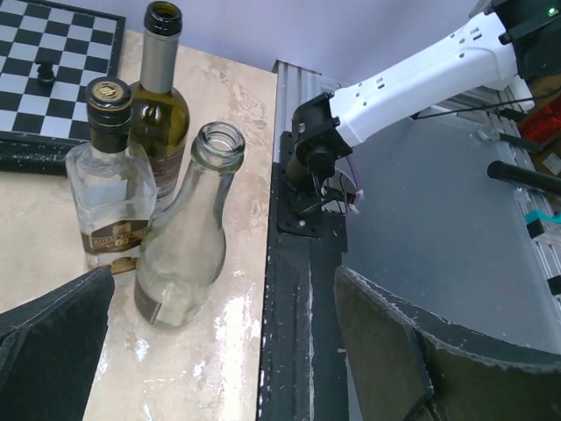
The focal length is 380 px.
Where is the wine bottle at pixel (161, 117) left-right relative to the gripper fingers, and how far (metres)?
That's 0.066 metres to the left.
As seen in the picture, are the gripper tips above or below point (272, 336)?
In the picture, the gripper tips are above point (272, 336).
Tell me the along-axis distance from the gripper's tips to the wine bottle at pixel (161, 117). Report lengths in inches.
8.4 inches ahead.
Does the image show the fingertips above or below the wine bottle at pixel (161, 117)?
The fingertips appear below the wine bottle at pixel (161, 117) in the image.
